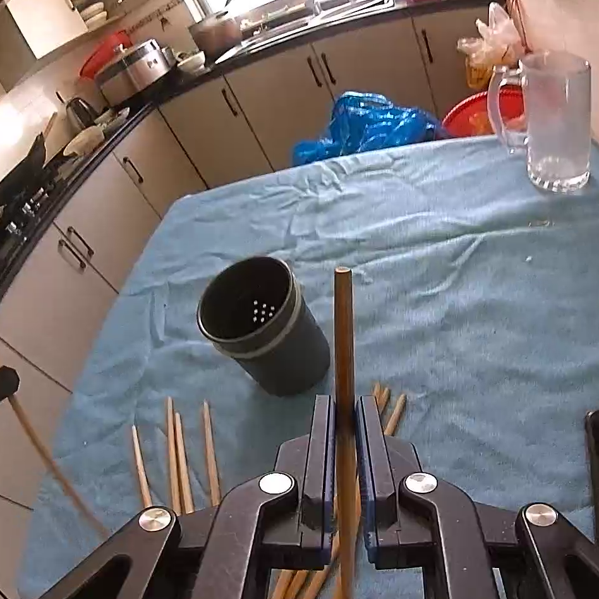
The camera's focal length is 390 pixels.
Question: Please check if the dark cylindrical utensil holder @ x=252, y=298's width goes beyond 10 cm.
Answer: No

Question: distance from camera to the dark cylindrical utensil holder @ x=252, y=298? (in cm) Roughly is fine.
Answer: 32 cm

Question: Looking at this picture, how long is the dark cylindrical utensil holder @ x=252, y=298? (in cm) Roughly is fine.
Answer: 12 cm

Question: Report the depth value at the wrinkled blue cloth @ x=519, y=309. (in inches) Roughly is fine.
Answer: 12 in

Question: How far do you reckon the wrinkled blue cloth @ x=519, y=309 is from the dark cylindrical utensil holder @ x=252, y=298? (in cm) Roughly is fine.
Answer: 23 cm

